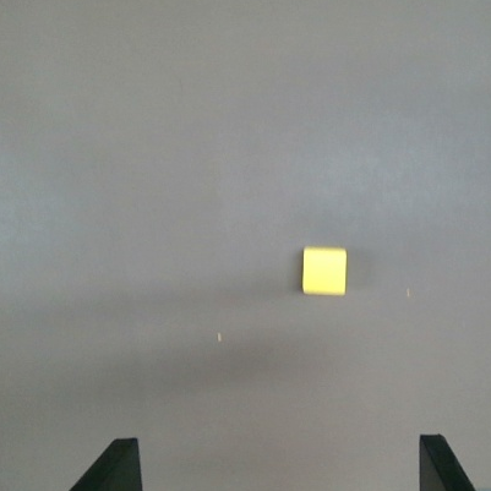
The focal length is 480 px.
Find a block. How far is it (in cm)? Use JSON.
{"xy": [323, 265], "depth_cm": 55.4}
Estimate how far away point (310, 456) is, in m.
0.617
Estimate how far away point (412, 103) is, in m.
0.571
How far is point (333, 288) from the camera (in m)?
0.552
